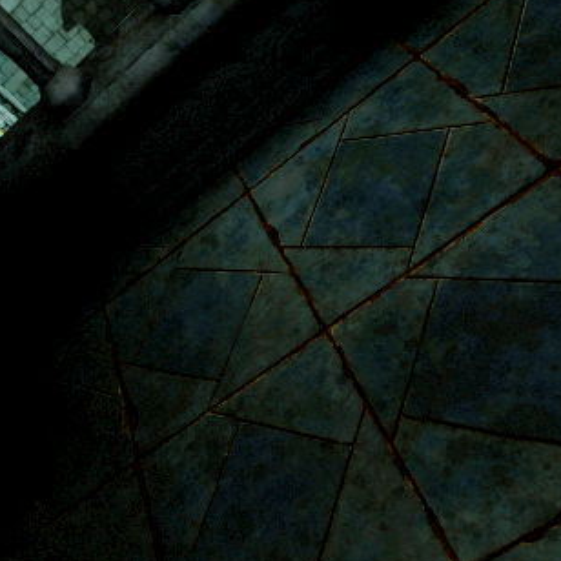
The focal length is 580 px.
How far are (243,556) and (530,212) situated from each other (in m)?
2.17

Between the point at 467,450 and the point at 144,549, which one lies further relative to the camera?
the point at 144,549

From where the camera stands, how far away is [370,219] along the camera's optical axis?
340 cm

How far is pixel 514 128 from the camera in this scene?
10.6 ft

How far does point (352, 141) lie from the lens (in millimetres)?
3813

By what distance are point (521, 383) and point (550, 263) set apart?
0.59 metres

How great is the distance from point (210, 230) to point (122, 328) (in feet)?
3.03

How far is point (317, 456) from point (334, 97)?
2490mm

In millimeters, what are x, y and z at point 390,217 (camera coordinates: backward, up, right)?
(-3329, 334, 608)

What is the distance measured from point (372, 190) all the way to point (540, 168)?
90 centimetres

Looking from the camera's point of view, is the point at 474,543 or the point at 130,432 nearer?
the point at 474,543

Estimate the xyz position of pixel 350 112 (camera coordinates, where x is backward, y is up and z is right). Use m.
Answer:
(-3.96, 1.08, 0.45)

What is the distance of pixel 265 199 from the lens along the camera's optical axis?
396 centimetres

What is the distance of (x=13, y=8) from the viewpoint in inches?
526

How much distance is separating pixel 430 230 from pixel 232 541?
74.7 inches

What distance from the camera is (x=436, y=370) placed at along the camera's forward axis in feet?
8.90

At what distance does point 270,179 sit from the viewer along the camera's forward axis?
159 inches

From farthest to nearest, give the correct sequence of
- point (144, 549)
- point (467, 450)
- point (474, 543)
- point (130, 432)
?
point (130, 432) → point (144, 549) → point (467, 450) → point (474, 543)

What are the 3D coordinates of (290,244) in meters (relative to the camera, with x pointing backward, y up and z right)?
(-3.62, 0.20, 0.06)

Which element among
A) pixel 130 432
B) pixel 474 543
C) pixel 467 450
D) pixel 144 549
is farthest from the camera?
pixel 130 432

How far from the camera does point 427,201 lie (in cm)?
326

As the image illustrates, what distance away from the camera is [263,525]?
2733 mm

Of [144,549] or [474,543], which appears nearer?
[474,543]
